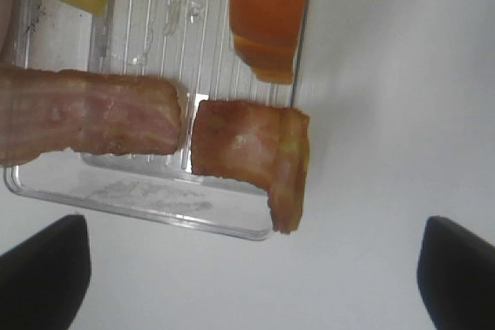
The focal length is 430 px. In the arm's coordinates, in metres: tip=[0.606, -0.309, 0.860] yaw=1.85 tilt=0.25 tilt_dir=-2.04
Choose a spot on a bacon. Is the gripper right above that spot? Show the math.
Bacon: pixel (256, 144)
Spot straight below the gripper: (274, 198)
Offset right in the picture: about -0.018 m
Offset up in the picture: about 0.004 m
Picture right, in the arm's axes = (cos(yaw), sin(yaw)) = (cos(1.85), sin(1.85)) = (-0.276, 0.961)
Picture up, in the arm's axes = (-sin(yaw), cos(yaw)) = (-0.961, -0.276)
Move = offset right * picture right + offset up * picture up = -0.018 * (-0.276, 0.961) + 0.004 * (-0.961, -0.276) = (0.001, -0.018) m
Target = tip + move = (0.606, -0.309) + (0.001, -0.018) = (0.607, -0.327) m
Distance to move = sqrt(0.001^2 + (-0.018)^2) = 0.018 m
Lined up (within 0.02 m)? 0.018 < 0.02, so yes
